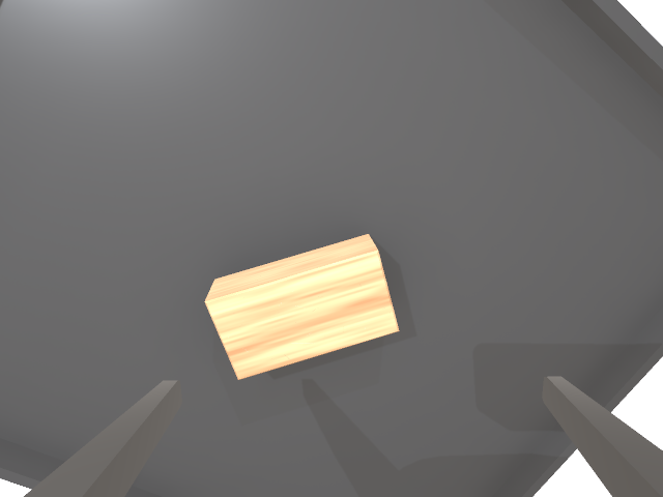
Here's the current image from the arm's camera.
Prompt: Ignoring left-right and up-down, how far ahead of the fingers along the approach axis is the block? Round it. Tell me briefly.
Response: Still 5 cm.

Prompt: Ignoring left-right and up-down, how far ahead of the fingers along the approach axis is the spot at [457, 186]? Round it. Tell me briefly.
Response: Still 7 cm.

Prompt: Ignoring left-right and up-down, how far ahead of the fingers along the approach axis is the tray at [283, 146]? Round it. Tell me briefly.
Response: Still 6 cm.

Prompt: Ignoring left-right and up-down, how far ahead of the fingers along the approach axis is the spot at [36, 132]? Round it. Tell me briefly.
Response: Still 5 cm.

